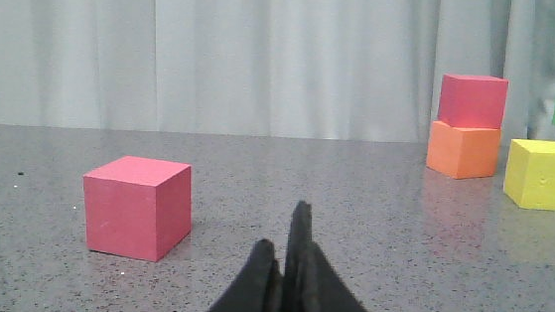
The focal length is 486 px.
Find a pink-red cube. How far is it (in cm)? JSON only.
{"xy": [139, 207], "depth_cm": 35.8}
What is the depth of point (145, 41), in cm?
75.7
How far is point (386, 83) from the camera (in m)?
0.771
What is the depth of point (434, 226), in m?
0.455
